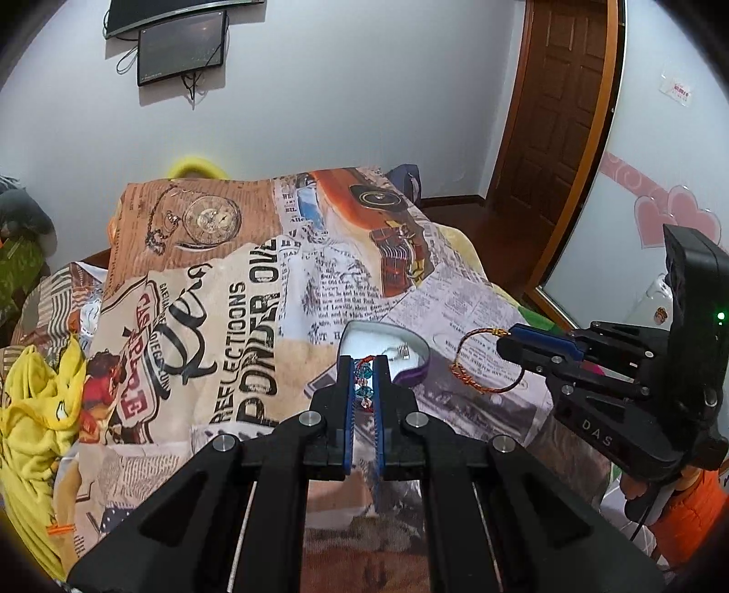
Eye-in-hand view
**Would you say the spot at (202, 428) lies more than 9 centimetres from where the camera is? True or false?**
true

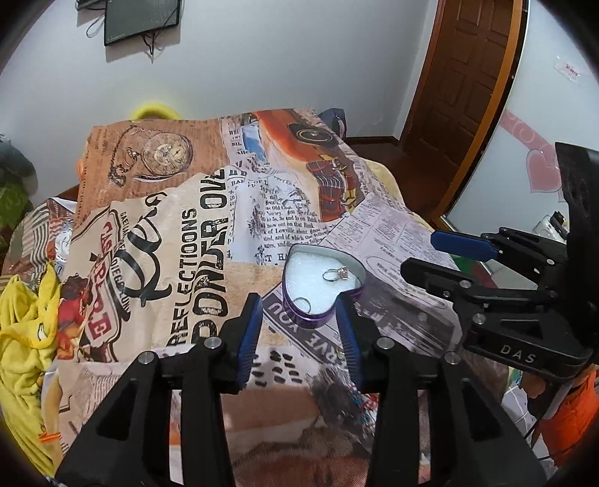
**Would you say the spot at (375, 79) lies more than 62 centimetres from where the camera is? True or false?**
true

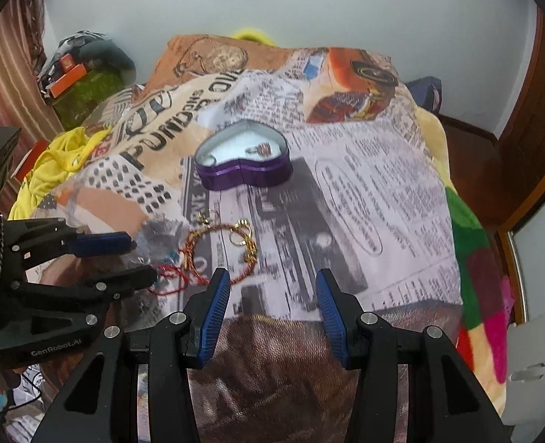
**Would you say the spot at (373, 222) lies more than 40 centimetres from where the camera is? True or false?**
false

